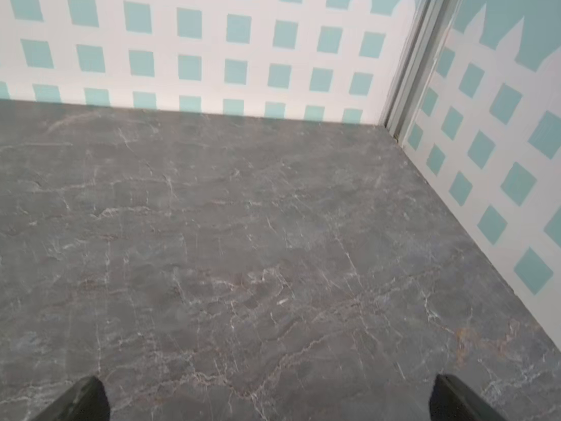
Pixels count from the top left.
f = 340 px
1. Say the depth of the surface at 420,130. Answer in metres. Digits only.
0.489
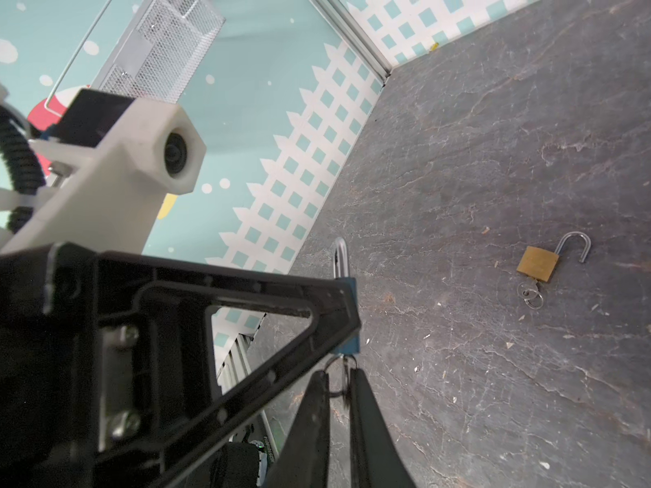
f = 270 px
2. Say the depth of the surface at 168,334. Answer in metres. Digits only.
0.092
